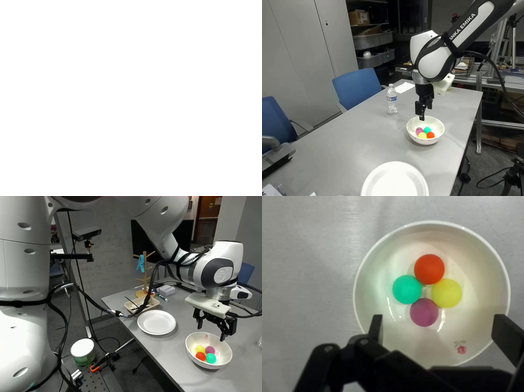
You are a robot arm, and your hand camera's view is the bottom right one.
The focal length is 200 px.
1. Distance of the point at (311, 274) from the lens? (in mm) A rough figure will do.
313 mm
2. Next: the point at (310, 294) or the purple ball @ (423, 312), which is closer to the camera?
the purple ball @ (423, 312)
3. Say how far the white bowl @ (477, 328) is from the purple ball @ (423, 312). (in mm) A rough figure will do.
68 mm
